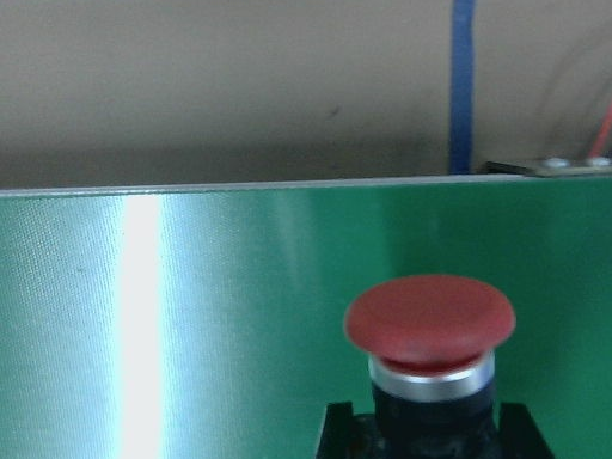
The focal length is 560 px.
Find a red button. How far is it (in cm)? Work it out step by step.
Location: (426, 323)
Endpoints: (346, 324), (514, 324)
Size in the image = 514 − 346 = 168 px
Physical size ≈ 4.2 cm
Depth = focal length × physical size / size in the image = 560 × 4.2 / 168 = 14.0 cm
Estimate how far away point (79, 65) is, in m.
0.238
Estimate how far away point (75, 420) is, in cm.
19.2
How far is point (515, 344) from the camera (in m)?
0.192
